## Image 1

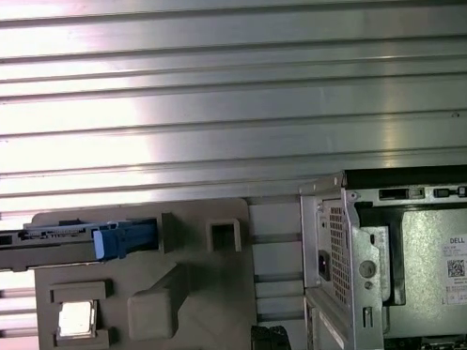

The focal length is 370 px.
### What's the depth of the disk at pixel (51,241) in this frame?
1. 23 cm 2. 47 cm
1

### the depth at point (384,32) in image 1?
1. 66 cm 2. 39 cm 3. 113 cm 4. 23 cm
2

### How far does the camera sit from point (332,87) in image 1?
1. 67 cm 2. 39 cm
2

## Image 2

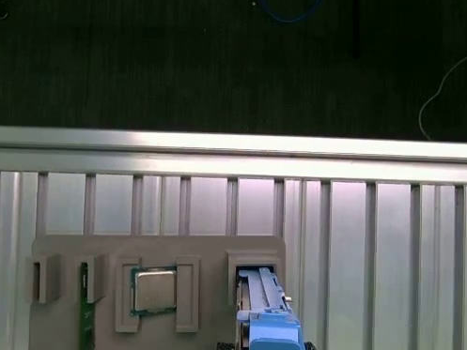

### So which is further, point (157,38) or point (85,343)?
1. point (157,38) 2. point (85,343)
1

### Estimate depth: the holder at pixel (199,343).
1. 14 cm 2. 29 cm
2

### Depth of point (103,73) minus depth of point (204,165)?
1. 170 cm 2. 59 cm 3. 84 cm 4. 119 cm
3

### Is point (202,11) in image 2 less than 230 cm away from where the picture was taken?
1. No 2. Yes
2

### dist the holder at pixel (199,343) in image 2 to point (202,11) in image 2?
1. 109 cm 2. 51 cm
1

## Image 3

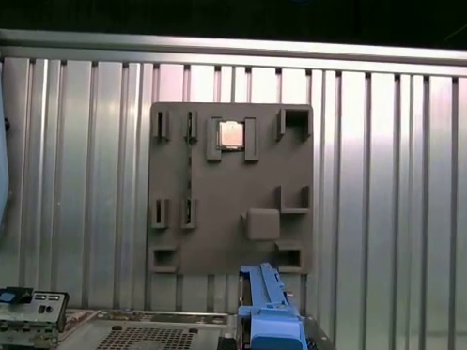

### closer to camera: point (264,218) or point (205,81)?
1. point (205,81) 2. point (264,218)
2

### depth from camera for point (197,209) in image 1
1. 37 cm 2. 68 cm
1

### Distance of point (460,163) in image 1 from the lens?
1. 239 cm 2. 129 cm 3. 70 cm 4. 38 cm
4

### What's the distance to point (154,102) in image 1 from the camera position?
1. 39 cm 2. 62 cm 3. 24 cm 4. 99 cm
1

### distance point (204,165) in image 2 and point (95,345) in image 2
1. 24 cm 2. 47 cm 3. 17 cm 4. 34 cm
3

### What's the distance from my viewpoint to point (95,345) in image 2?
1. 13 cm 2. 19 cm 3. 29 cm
3

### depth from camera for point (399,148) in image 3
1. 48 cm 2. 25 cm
1

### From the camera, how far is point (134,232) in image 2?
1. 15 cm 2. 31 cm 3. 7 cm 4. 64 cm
2

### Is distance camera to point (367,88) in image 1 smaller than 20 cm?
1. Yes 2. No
2

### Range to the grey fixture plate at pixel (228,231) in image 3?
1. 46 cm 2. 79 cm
1

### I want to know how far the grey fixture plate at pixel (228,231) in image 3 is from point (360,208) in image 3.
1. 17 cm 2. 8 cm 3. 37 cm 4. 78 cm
1

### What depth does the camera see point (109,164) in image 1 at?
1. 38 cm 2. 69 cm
1

